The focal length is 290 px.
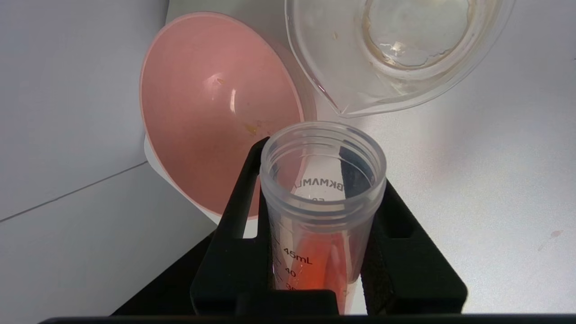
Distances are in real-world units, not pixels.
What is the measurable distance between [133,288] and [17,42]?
54.3 centimetres

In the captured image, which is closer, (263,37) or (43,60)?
(263,37)

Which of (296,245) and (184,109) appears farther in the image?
(184,109)

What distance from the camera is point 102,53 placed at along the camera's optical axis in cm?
25.5

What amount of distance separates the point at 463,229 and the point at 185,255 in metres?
0.773

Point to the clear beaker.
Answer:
(396, 50)

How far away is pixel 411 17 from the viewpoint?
191 millimetres

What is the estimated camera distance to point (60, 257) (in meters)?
0.364

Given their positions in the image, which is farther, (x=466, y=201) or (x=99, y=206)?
(x=99, y=206)

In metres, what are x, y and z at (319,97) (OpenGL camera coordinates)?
(0.029, 0.053, -0.249)

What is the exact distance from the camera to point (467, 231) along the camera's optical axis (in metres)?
0.225

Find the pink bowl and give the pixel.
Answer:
[211,117]

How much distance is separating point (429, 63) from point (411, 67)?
11 mm

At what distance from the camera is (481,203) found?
0.213 meters

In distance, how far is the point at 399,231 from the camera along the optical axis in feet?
0.268

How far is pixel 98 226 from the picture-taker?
39.4cm

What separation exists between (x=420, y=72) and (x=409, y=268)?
0.560ft

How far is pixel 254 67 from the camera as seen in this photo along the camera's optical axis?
248mm

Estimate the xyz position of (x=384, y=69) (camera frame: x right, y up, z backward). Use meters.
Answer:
(0.071, 0.064, -0.207)
